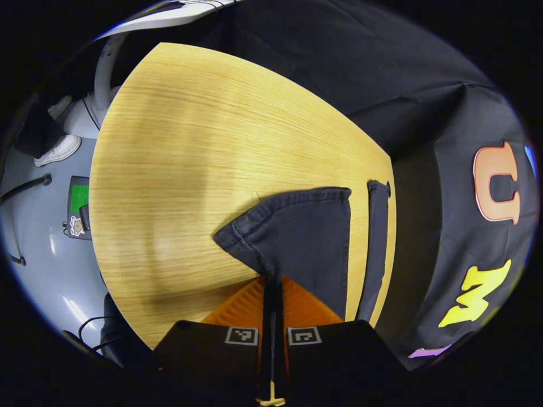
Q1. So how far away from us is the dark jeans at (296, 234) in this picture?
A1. 158 mm

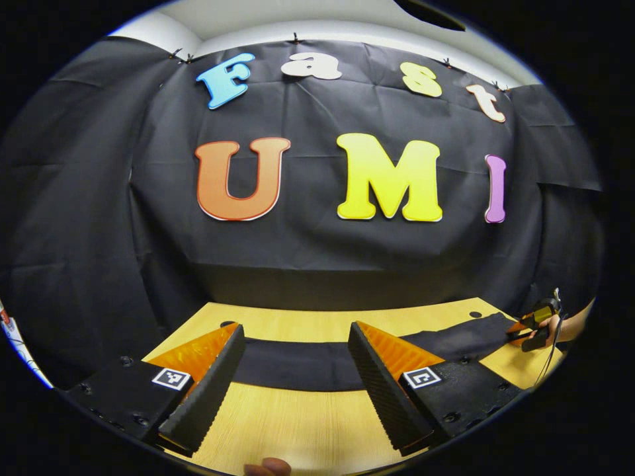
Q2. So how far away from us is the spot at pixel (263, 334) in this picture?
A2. 497 mm

